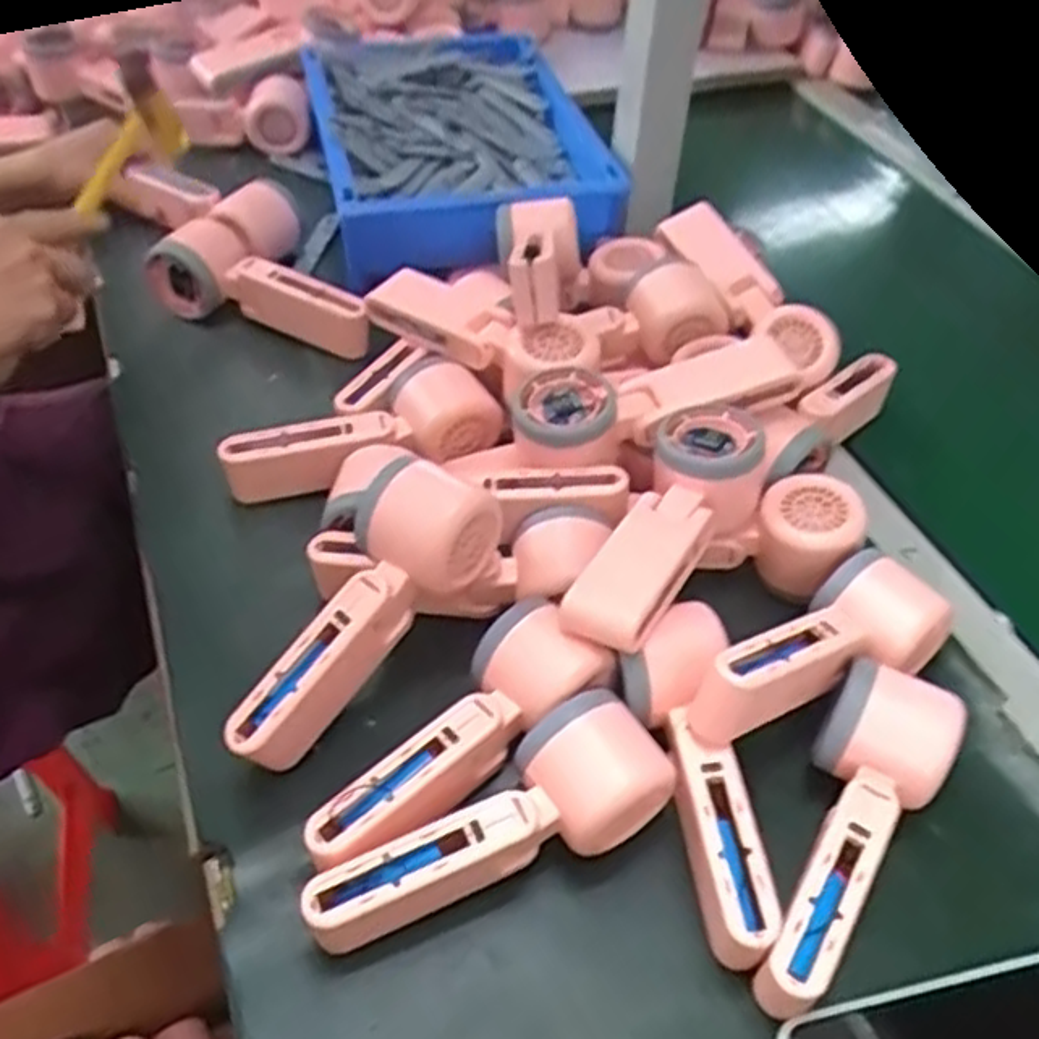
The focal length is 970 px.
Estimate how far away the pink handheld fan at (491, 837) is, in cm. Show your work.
Edges: (331, 956), (650, 734)
Physical span ≈ 16.8 cm
Span in pixels = √((650 - 331)² + (956 - 734)²) = 389 px
Depth = focal length × physical span / span in pixels = 970 × 16.8 / 389 = 41.9 cm
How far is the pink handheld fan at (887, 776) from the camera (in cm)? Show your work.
Edges: (922, 679), (759, 1007)
Physical span ≈ 16.0 cm
Span in pixels = √((922 - 759)² + (1007 - 679)²) = 366 px
Depth = focal length × physical span / span in pixels = 970 × 16.0 / 366 = 42.4 cm
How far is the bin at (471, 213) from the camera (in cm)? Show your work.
Edges: (340, 232), (629, 178)
Physical span ≈ 23.8 cm
Span in pixels = √((629 - 340)² + (232 - 178)²) = 294 px
Depth = focal length × physical span / span in pixels = 970 × 23.8 / 294 = 78.5 cm
